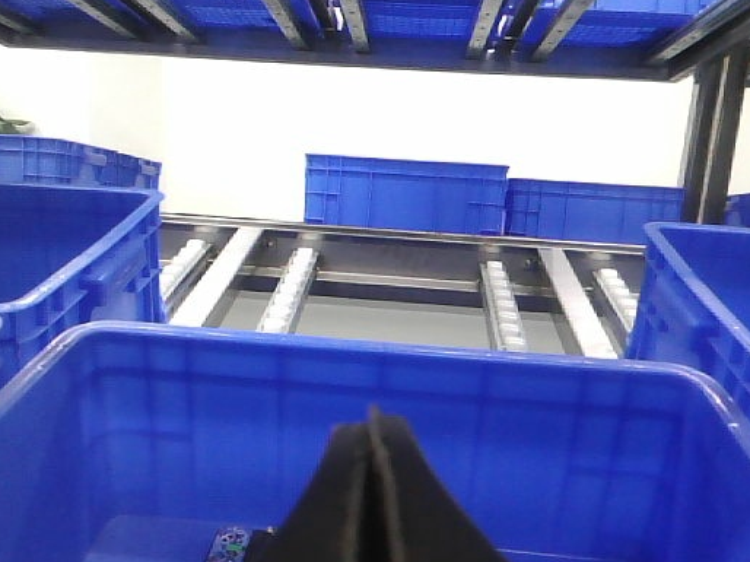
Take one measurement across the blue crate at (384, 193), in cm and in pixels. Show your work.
Real size ≈ 42.4 cm
Edge pixels: (305, 188), (504, 200)
Apparent size = sqrt((504 - 305)^2 + (200 - 188)^2) = 199 px
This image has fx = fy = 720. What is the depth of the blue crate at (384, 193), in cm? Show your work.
Depth = focal length * real size / apparent size = 720 * 42.4 / 199 = 153.4 cm
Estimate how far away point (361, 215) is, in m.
1.546
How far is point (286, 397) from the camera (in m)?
0.499
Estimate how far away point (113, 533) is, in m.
0.533
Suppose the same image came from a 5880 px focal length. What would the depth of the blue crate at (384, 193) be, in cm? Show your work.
Depth = focal length * real size / apparent size = 5880 * 42.4 / 199 = 1252.8 cm
